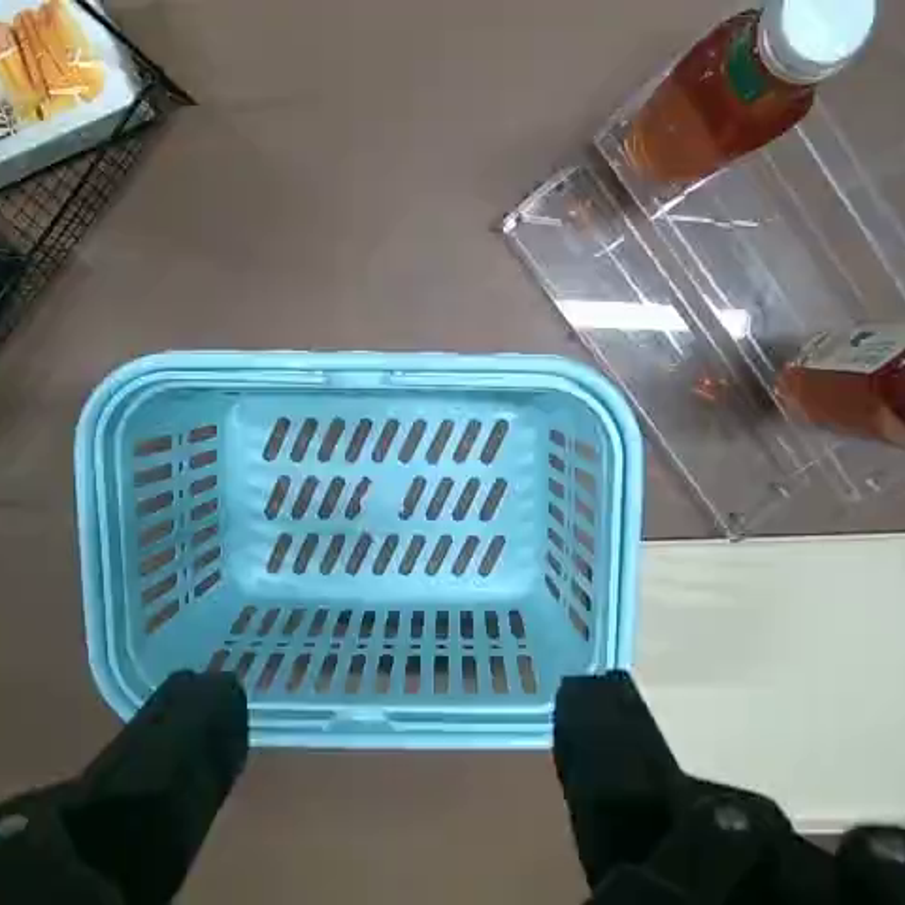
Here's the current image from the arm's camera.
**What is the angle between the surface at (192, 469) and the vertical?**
5°

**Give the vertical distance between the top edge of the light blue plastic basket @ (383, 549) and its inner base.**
179 millimetres

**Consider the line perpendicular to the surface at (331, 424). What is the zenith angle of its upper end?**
1°

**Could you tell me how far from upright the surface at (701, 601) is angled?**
90°

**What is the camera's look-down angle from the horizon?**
83°

